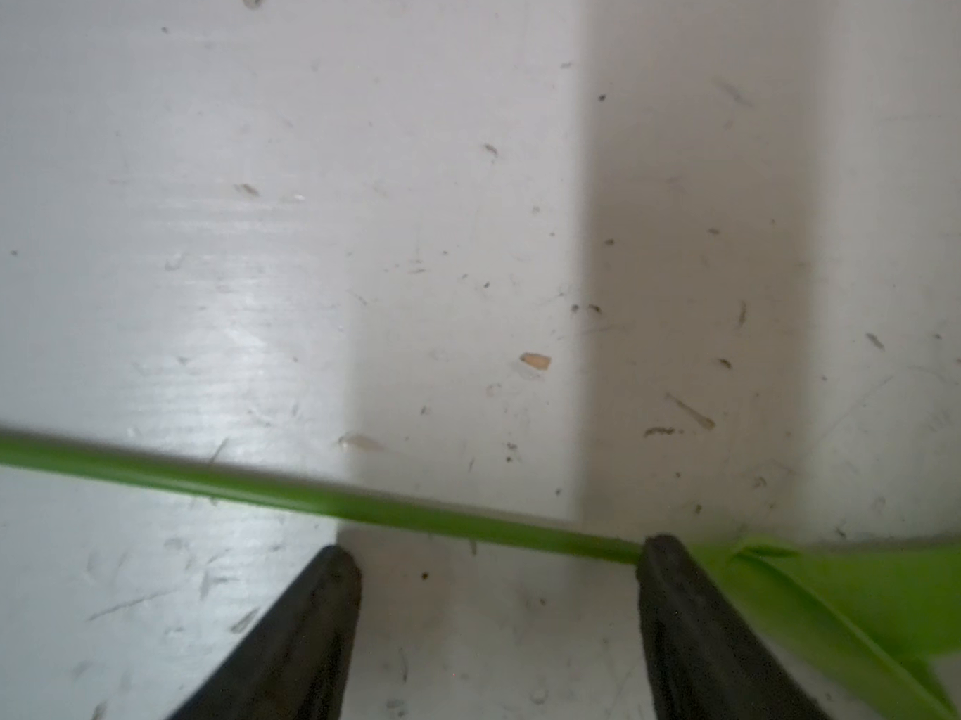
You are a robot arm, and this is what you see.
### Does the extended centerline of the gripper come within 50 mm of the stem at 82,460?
No

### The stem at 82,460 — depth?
Approx. 89 mm

